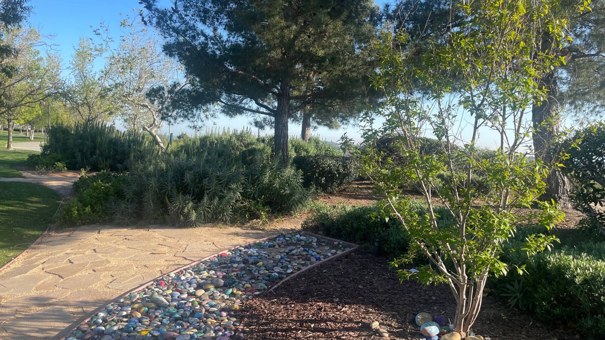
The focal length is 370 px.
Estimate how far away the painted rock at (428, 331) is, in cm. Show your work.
Edge pixels: (420, 330), (439, 331)
Real size: about 14.8 cm
Apparent size = sqrt((439 - 420)^2 + (331 - 330)^2) = 19 px
Distance from the camera = focal length * real size / apparent size = 370 * 14.8 / 19 = 288.2 cm
